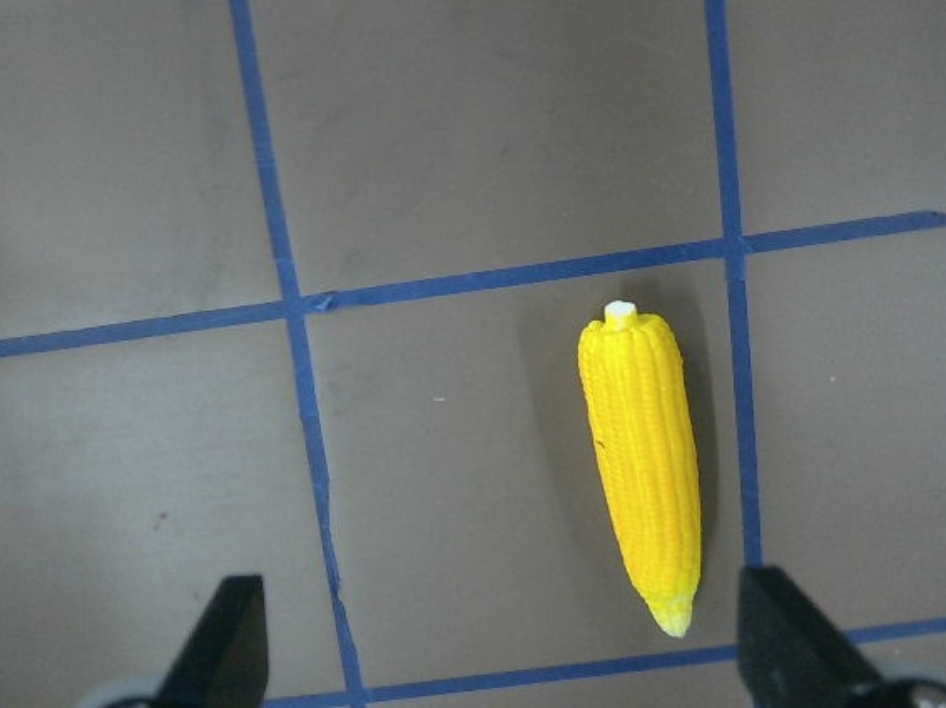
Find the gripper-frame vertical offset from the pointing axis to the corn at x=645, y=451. down 3.4 centimetres
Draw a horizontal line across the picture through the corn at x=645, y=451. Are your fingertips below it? yes
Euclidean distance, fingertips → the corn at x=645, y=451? approx 23.7 centimetres
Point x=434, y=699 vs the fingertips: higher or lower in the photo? lower
